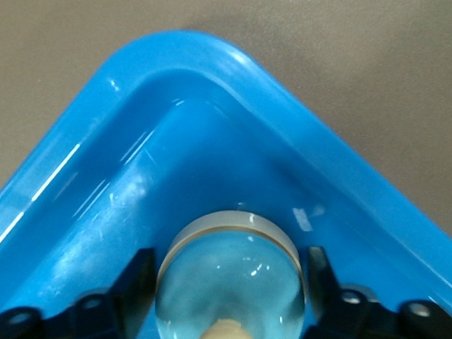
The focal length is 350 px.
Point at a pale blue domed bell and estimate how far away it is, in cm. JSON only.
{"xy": [231, 280], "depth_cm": 12.2}
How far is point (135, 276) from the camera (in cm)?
12.9
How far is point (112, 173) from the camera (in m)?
0.141
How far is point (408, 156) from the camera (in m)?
0.150
